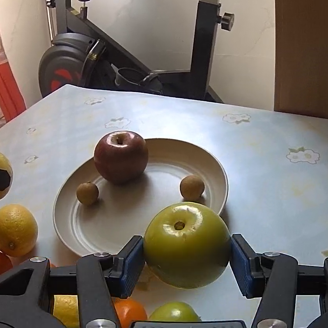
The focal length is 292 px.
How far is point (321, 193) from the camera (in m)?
0.314
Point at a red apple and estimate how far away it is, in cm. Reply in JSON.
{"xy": [121, 156], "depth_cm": 32.7}
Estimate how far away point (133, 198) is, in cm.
33.8
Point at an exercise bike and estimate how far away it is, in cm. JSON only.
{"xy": [117, 54], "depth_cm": 95.6}
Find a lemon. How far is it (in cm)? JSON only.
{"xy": [14, 230], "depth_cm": 25.9}
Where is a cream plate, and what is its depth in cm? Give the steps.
Pixel: (201, 170)
Edges: (53, 224), (219, 162)
Size in the image = sqrt((219 - 53)^2 + (224 - 162)^2) = 177 px
Physical size: about 20.0 cm
Distance from the camera = focal length * physical size / size in the image = 292 * 20.0 / 177 = 33.0 cm
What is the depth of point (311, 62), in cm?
42.6
